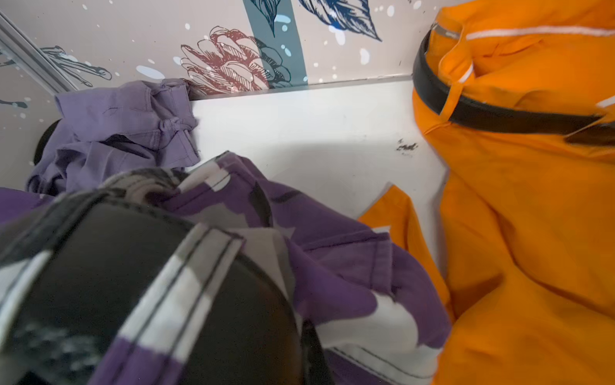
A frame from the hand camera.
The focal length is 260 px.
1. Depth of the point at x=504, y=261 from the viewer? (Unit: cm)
Relative to the camera, the point at x=504, y=261 sits at a depth of 23.2 centimeters.
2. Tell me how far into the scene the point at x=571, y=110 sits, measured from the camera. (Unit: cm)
From where the picture was taken, the point at x=571, y=110 is about 27.9 centimeters away.
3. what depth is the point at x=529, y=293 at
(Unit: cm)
The point at x=529, y=293 sits 21.2 centimeters from the camera.
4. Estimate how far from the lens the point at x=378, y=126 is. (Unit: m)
Measured from the camera, the point at x=378, y=126 is 0.421 meters away.
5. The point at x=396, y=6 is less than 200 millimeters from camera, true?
No.
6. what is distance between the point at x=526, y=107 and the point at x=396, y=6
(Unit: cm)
The distance separating the point at x=526, y=107 and the point at x=396, y=6 is roughly 25.1 centimeters.
